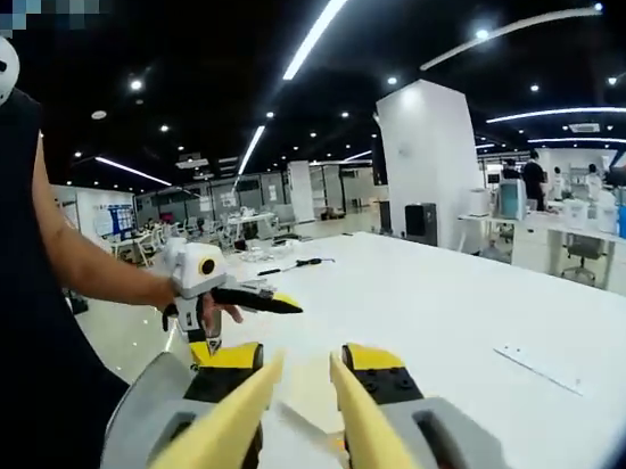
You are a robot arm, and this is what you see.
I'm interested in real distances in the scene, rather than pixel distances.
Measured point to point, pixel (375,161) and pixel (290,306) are 3.937 meters apart.
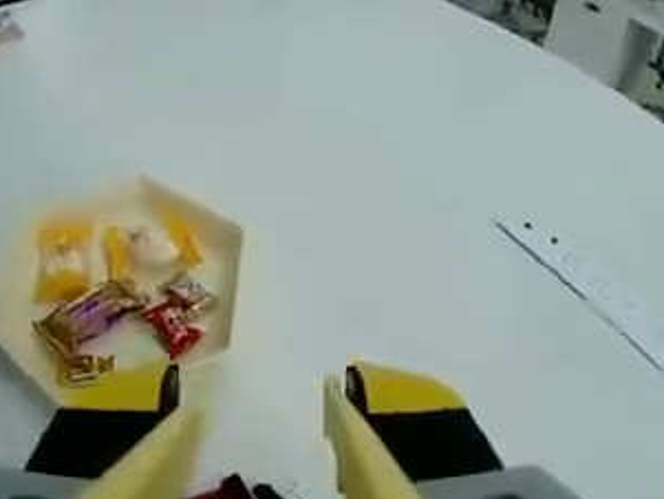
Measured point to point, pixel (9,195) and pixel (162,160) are 0.169 meters apart.
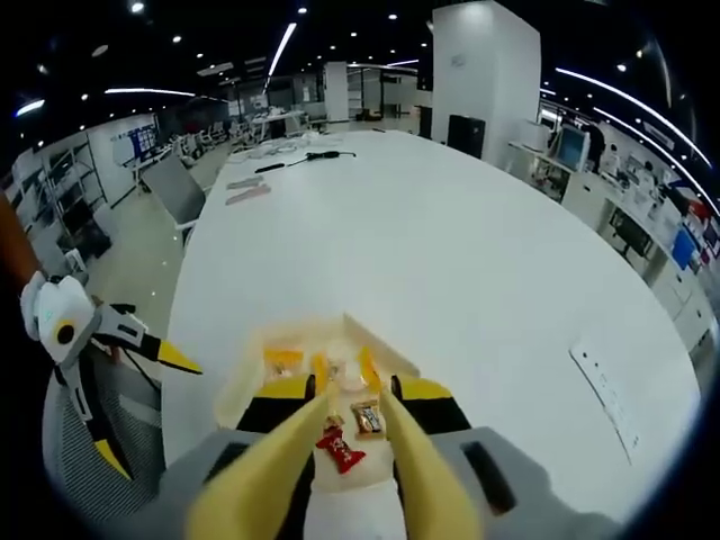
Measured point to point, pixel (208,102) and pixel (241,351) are 7.321 meters apart.
